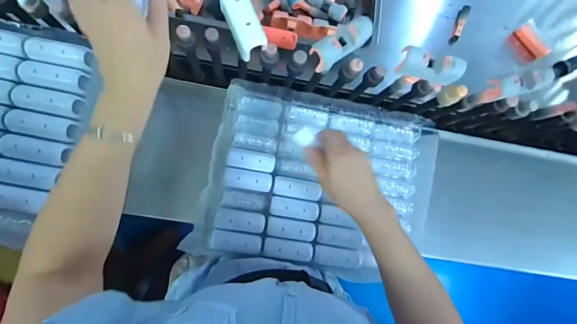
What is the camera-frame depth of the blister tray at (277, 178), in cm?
56.5
